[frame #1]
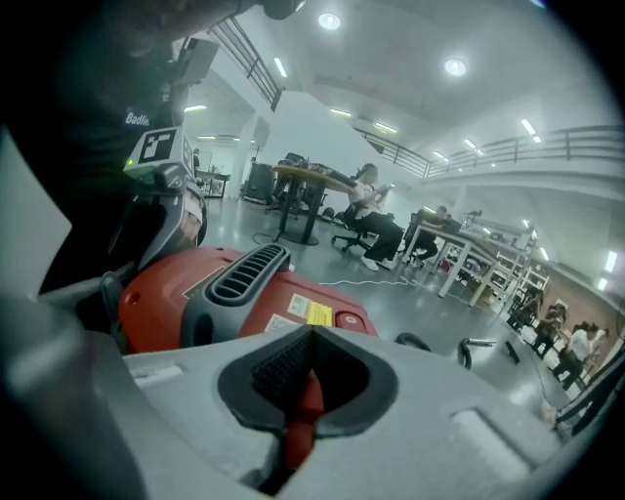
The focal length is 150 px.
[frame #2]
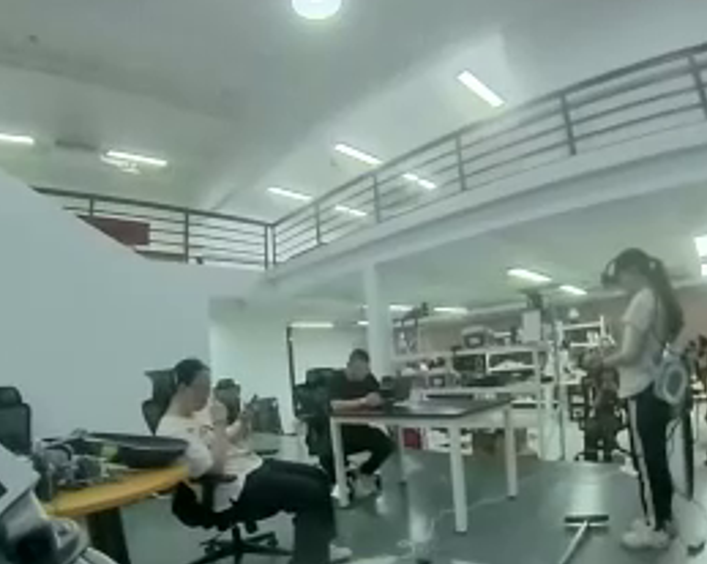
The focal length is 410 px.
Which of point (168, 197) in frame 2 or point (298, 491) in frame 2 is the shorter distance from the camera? Looks like point (298, 491) in frame 2.
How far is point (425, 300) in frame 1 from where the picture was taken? I'd say 1.16 m.
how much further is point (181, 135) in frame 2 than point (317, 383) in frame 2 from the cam That's about 3.56 m.
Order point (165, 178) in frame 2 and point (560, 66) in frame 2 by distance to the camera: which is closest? Should be point (560, 66) in frame 2.
